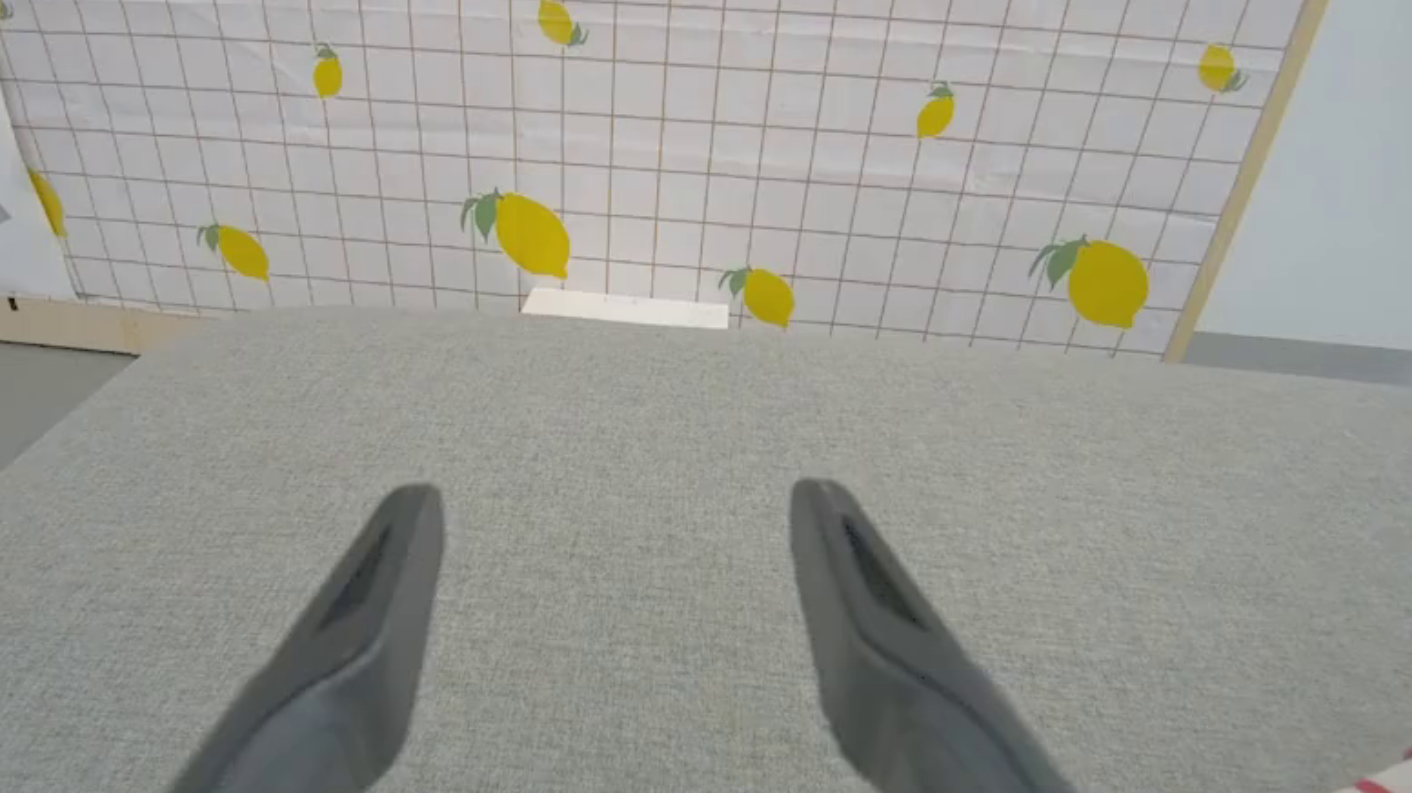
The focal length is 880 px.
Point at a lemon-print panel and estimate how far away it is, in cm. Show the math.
Position in the image: (599, 60)
Edge pixels: (4, 90), (1289, 90)
Apparent span = 1289 - 4 = 1285 px
Physical span: about 128.7 cm
Depth = focal length * physical span / apparent span = 880 * 128.7 / 1285 = 88.1 cm
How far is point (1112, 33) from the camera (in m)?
0.769
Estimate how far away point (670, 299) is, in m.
0.982
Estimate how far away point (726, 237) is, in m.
0.928
